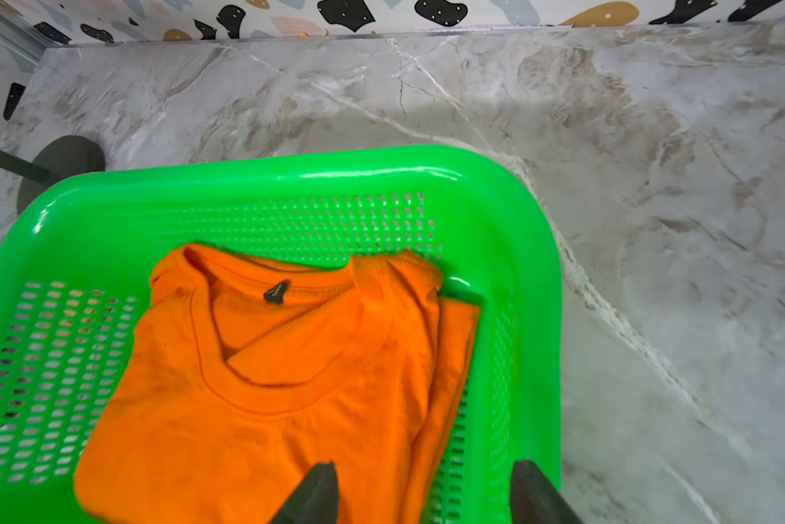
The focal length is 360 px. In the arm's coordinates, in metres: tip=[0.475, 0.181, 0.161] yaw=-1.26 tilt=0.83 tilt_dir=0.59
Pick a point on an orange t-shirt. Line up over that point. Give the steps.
Orange t-shirt: pixel (258, 390)
Going straight down, the gripper lands at: (486, 442)
Error right in the image ≈ -0.142 m
Error up in the image ≈ 0.026 m
Image right, in the arm's axes = (cos(yaw), sin(yaw)) = (cos(-1.26), sin(-1.26)) = (0.306, -0.952)
Image up, in the arm's axes = (-sin(yaw), cos(yaw)) = (0.952, 0.306)
Move = error right × image right + error up × image up = -0.142 × (0.306, -0.952) + 0.026 × (0.952, 0.306) = (-0.019, 0.143) m
Target = tip + move = (0.475, 0.181) + (-0.019, 0.143) = (0.456, 0.324) m
Distance to move = √((-0.019)² + 0.143²) = 0.144 m
Lined up before moving (within 0.02 m)? 0.144 ≥ 0.02, so no
